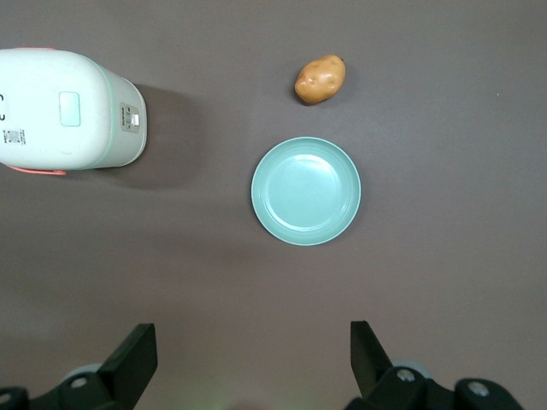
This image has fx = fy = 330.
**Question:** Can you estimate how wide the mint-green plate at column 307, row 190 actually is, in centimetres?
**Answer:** About 20.1cm, judging by the image.

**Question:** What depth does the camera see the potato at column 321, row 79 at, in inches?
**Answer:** Around 21.5in.

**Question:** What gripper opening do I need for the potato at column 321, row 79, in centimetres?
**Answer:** 9.1cm

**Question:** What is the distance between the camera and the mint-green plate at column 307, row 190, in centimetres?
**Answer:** The mint-green plate at column 307, row 190 sits about 61.2cm away.

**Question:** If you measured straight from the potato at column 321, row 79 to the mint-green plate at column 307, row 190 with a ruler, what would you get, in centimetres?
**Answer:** Around 19.5cm, point to point.

